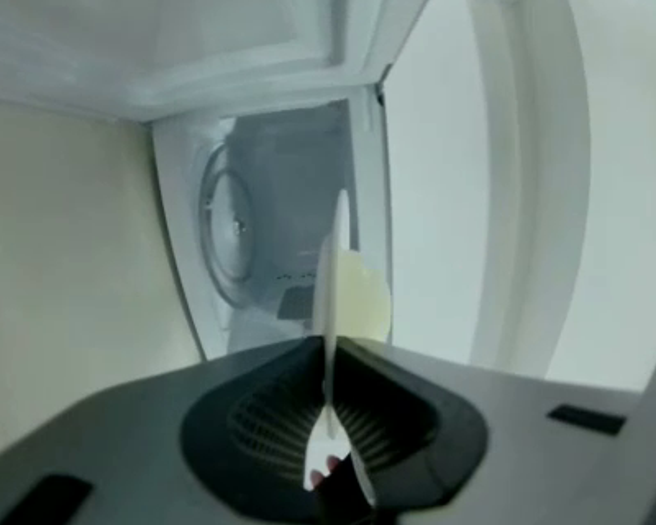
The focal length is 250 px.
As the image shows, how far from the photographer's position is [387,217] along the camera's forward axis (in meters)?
0.23

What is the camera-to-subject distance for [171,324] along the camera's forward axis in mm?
280

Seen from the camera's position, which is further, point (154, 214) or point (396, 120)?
point (396, 120)

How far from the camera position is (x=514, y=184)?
48.8cm

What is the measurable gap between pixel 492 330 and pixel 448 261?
29.4 centimetres

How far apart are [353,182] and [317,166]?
0.24 meters

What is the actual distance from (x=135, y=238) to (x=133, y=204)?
0.04 metres

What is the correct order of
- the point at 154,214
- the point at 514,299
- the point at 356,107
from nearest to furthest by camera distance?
the point at 356,107 → the point at 154,214 → the point at 514,299

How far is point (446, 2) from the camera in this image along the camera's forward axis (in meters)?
0.33

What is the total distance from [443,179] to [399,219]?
13.2cm

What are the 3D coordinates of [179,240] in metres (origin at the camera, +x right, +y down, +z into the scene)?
(-0.167, -0.020, 0.255)

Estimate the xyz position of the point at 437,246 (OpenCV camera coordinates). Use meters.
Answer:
(0.253, -0.031, 0.547)

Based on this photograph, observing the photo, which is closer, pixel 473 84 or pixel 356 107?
pixel 356 107

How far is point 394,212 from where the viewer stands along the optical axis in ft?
1.69

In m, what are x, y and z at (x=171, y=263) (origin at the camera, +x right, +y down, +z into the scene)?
(-0.193, 0.007, 0.280)

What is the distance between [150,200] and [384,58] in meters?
0.28

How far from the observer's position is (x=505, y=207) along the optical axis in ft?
1.67

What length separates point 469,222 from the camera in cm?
52.5

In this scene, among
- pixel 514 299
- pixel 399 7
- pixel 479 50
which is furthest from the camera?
pixel 514 299

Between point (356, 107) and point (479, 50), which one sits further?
point (479, 50)

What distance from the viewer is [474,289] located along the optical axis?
1.948 feet

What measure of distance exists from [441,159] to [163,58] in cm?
51.4

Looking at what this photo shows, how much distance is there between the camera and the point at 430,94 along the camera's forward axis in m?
0.42
